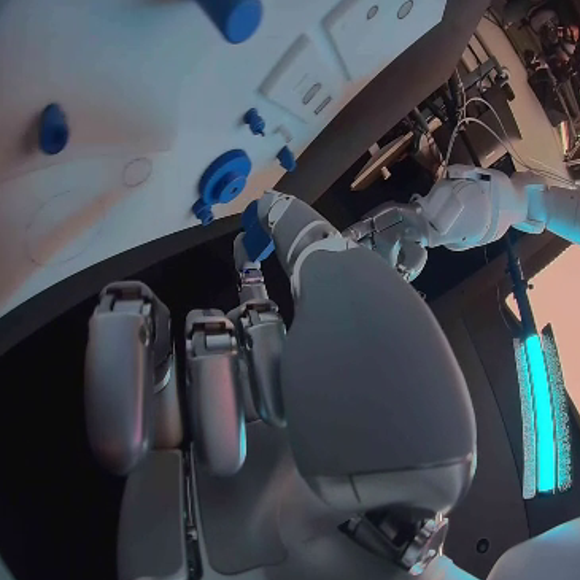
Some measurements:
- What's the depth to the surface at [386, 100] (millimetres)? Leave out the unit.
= 328
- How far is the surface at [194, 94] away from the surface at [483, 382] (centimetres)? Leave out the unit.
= 202.6
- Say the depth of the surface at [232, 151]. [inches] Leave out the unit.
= 7.4
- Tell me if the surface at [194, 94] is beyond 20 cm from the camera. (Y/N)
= N
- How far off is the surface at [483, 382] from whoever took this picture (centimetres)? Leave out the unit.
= 119.4
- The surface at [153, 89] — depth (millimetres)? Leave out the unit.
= 82
